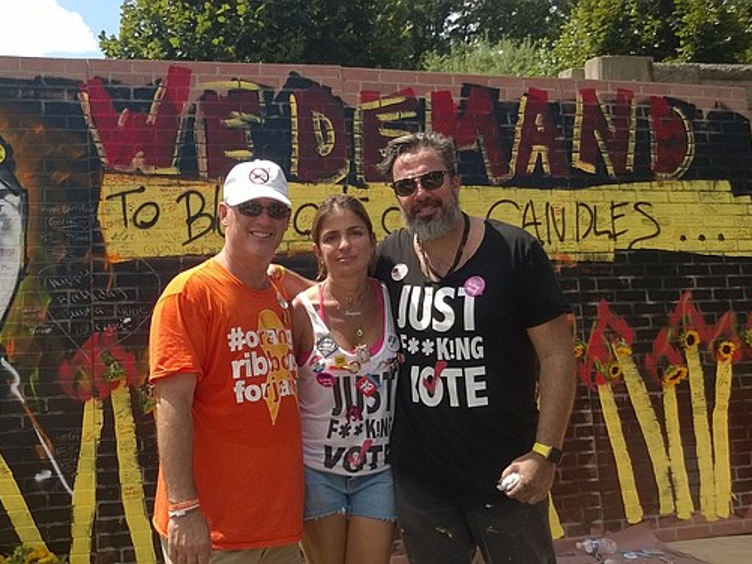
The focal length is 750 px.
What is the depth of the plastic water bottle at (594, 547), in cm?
458.6
